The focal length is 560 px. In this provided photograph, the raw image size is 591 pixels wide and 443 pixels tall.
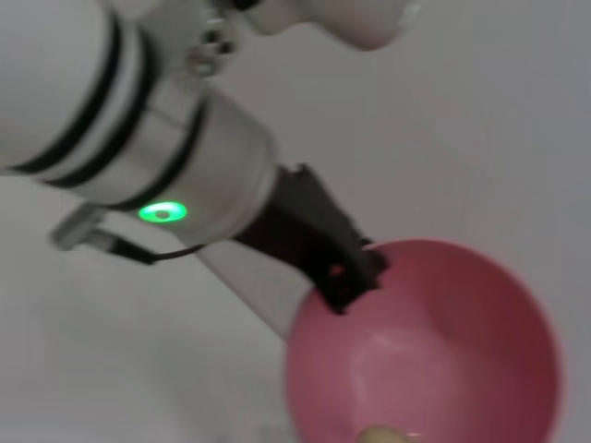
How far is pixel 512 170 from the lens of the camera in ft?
1.43

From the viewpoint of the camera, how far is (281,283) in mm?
601

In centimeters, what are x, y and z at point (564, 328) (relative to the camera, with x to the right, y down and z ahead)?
(19.7, 7.9, 42.3)

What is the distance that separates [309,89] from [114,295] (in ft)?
0.89

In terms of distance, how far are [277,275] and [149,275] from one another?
0.443 feet

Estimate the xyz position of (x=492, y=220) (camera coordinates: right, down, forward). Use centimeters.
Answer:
(15.2, -0.2, 44.6)

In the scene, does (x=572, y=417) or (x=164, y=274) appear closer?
(x=572, y=417)

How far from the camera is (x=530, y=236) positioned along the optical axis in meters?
0.43

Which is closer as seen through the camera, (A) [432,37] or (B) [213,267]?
(A) [432,37]

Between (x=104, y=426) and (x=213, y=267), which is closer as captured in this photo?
(x=104, y=426)

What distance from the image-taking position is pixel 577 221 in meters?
0.41

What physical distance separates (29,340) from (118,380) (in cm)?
7.7

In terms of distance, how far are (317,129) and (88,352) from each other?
280 mm

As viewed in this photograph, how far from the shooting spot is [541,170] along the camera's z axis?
423 mm

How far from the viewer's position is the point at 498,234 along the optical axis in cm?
44.5

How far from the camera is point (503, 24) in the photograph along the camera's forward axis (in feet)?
1.40

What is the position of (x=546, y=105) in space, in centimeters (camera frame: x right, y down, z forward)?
(18.0, -8.6, 41.6)

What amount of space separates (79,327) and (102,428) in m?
0.11

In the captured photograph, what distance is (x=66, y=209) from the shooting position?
25.11 inches

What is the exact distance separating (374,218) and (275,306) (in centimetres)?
17.0

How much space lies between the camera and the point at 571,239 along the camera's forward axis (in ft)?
1.36
